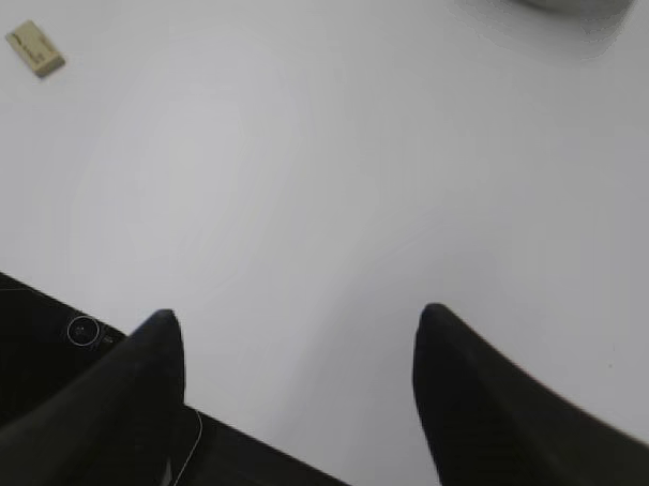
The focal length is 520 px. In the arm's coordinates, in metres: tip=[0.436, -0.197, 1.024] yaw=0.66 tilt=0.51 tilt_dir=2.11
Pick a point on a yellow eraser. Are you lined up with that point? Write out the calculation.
Yellow eraser: at (29, 42)
Spot straight below the gripper: (273, 302)
Gap right in the picture: about -0.161 m
Gap up in the picture: about 0.173 m
Picture right, in the arm's axes = (cos(yaw), sin(yaw)) = (cos(0.66), sin(0.66)) = (0.790, 0.613)
Picture up, in the arm's axes = (-sin(yaw), cos(yaw)) = (-0.613, 0.790)
Move = gap right * picture right + gap up * picture up = -0.161 * (0.790, 0.613) + 0.173 * (-0.613, 0.790) = (-0.233, 0.038) m
Target = tip + move = (0.436, -0.197) + (-0.233, 0.038) = (0.203, -0.159) m
Length of the move = sqrt((-0.233)^2 + 0.038^2) = 0.236 m
Lined up (within 0.02 m)? 0.236 >= 0.02, so no
